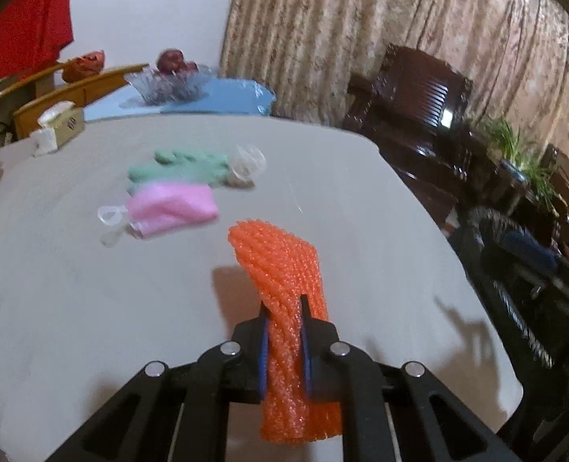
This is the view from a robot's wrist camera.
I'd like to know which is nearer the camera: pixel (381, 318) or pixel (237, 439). pixel (237, 439)
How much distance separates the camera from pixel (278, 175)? 0.314 m
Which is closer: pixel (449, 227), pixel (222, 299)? pixel (222, 299)
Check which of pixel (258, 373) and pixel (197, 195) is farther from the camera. pixel (197, 195)
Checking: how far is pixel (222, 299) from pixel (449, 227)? 1.561 m
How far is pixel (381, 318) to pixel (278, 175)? 0.214 m
